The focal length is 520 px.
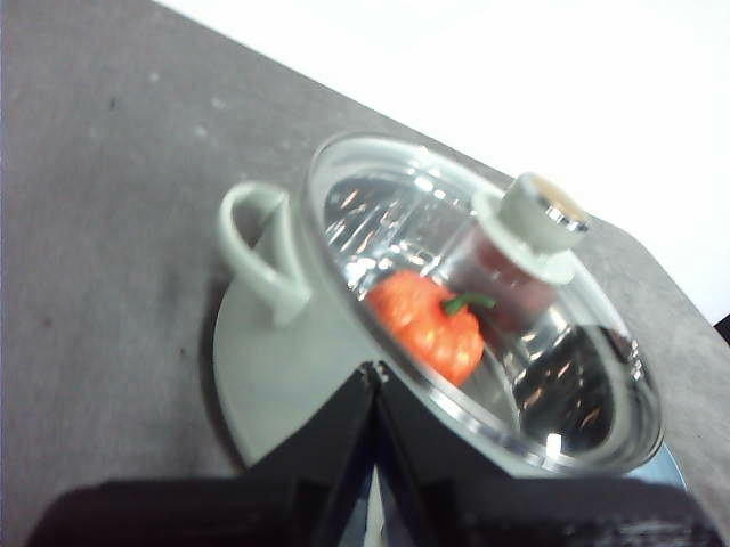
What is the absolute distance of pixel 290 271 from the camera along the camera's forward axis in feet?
0.74

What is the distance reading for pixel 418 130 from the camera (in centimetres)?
87.8

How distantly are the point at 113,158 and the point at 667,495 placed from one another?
0.43m

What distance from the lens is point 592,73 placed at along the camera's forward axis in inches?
34.05

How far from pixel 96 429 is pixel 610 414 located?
0.912ft

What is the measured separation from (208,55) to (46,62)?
8.28 inches

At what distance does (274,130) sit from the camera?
576mm

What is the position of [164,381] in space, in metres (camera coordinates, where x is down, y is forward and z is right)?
(0.060, 0.291, -0.117)

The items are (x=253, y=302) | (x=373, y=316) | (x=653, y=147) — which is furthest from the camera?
(x=653, y=147)

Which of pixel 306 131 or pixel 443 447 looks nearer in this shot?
pixel 443 447

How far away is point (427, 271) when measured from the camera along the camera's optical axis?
0.38 meters

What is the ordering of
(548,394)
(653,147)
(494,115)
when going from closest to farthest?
1. (548,394)
2. (494,115)
3. (653,147)

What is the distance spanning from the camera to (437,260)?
38.6cm

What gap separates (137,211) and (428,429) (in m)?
0.34

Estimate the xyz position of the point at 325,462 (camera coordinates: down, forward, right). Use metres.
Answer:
(0.030, 0.083, -0.008)

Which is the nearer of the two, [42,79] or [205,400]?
[205,400]

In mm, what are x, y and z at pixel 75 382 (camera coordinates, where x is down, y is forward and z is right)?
(55, 265, -151)

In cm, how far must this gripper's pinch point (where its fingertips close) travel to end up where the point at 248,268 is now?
10.1

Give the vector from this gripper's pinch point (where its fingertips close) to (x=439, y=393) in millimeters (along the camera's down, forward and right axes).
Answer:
(19, 65, 25)

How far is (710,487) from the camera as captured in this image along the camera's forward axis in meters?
0.55

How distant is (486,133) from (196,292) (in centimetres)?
69.4

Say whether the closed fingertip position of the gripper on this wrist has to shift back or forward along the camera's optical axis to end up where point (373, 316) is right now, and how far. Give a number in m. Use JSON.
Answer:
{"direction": "forward", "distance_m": 0.078}

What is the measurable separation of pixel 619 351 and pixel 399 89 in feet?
1.97

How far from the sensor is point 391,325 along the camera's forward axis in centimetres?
28.6

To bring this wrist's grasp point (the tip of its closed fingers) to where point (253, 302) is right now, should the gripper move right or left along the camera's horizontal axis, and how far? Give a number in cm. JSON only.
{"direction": "left", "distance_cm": 6.0}

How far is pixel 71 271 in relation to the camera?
30.8 centimetres

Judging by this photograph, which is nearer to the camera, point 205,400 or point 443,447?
point 443,447
